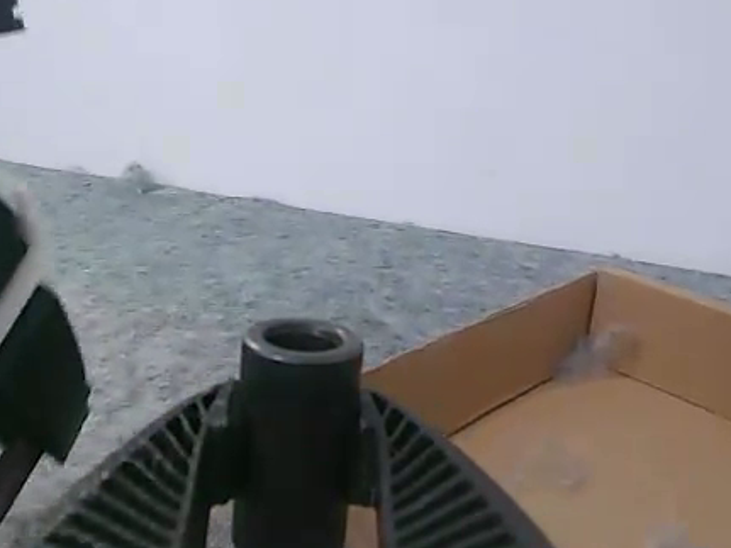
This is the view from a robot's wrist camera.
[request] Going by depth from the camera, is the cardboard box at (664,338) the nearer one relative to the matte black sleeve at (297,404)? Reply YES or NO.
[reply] NO
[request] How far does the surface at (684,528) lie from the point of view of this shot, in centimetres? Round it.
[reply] 23 cm
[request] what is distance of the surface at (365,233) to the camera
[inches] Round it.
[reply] 18 in
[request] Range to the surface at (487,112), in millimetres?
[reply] 434 mm
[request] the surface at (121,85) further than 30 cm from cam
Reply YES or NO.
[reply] YES
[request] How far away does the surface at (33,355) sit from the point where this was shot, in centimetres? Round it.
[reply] 18 cm
